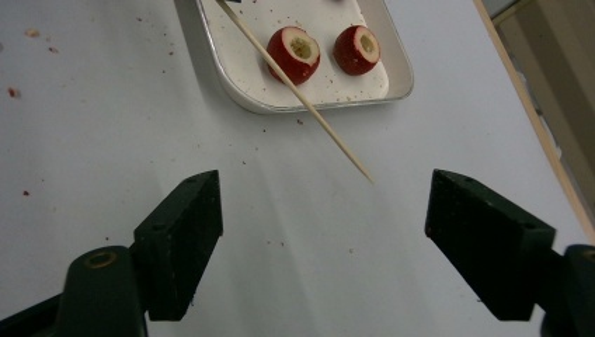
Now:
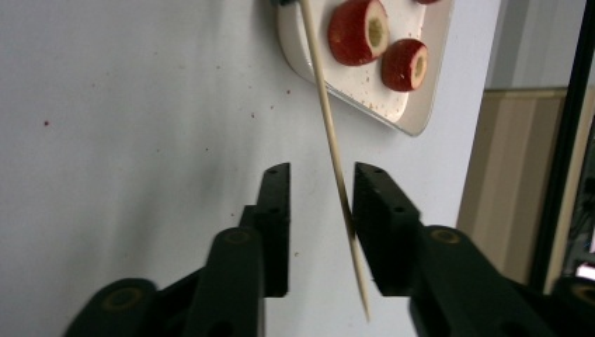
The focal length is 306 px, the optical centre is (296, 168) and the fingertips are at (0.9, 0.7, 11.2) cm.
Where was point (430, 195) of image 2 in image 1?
[479, 135]
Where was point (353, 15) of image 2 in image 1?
[275, 49]
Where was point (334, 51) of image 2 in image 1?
[282, 80]
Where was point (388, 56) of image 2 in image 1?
[336, 54]
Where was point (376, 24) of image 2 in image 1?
[300, 42]
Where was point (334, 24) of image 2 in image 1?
[270, 63]
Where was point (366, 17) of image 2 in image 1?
[285, 44]
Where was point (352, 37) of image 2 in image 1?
[284, 63]
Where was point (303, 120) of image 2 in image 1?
[290, 143]
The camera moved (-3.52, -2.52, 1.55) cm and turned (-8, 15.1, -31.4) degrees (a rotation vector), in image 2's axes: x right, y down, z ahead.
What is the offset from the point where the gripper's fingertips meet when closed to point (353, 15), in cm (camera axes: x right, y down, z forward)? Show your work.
In image 1: (275, 49)
Lens distortion: small
Without the rotation = (275, 49) rotated by (8, -15.1, 31.4) degrees = (276, -21)
Shift in x = 276 - 353 = -77 px
Pixels from centre = 276 - 296 = -20 px
Depth = (focal length * move right - pixels from centre * move ahead) / shift = (306 * (-3.52) - (-20) * 1.55) / (-77) = (-1077.12 - (-31)) / (-77) = -1046.12 / (-77) = 13.6 cm
Right of the camera = (x - centre x) * depth / focal length = (353 - 296) * 13.6 / 306 = 2.5 cm
Down from the camera = (y - centre y) * depth / focal length = (15 - 168) * 13.6 / 306 = -6.8 cm
From the fingertips = (right, down, depth) - fingertips = (2.5, -6.8, 13.6) - (0.9, 0.7, 11.2) = (1.6, -7.5, 2.4) cm
If I closed now, would that point be between the fingertips? no
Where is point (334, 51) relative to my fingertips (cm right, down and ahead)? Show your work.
In image 1: (282, 80)
Lens distortion: small
Without the rotation = (282, 80) rotated by (8, -15.1, 31.4) degrees = (265, 14)
Shift in x = 265 - 334 = -69 px
Pixels from centre = 265 - 296 = -31 px
Depth = (focal length * move right - pixels from centre * move ahead) / shift = (306 * (-3.52) - (-31) * 1.55) / (-69) = (-1077.12 - (-48.05)) / (-69) = -1029.07 / (-69) = 14.9 cm
Right of the camera = (x - centre x) * depth / focal length = (334 - 296) * 14.9 / 306 = 1.9 cm
Down from the camera = (y - centre y) * depth / focal length = (51 - 168) * 14.9 / 306 = -5.7 cm
From the fingertips = (right, down, depth) - fingertips = (1.9, -5.7, 14.9) - (0.9, 0.7, 11.2) = (1.0, -6.4, 3.7) cm
If I closed now, would that point be between the fingertips? no
